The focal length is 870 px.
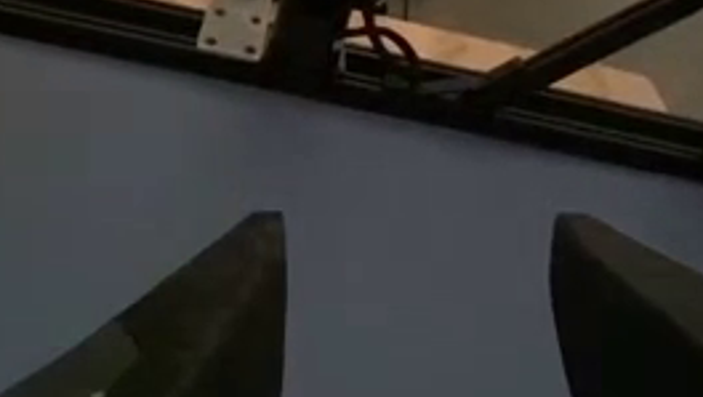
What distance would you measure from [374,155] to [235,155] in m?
0.10

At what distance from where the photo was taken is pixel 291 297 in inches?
19.28

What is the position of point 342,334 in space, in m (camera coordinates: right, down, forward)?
(-0.005, 0.072, 0.477)

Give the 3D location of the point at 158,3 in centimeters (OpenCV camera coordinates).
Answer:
(-15.7, -15.9, 69.1)

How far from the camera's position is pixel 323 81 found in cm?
66.3

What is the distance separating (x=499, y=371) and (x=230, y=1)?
0.37 metres

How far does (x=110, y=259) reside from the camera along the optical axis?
478mm

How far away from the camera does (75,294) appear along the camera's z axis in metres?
0.45

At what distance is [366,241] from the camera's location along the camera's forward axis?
0.55 m

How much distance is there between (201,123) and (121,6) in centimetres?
14.7

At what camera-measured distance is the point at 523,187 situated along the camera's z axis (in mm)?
639

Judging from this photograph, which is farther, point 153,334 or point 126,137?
point 126,137

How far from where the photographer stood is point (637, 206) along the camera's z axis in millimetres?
656

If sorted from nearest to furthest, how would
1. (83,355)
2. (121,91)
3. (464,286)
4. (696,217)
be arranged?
(83,355) → (464,286) → (121,91) → (696,217)

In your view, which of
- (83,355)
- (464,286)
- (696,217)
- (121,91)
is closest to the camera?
(83,355)

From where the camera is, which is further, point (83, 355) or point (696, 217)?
point (696, 217)

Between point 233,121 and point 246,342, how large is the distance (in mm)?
546

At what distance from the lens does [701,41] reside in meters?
3.20

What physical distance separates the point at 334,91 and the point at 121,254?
0.803ft

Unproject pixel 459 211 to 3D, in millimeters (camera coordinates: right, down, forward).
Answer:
(74, 8, 593)

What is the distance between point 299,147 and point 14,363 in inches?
10.21

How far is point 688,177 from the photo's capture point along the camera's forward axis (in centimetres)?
71.1
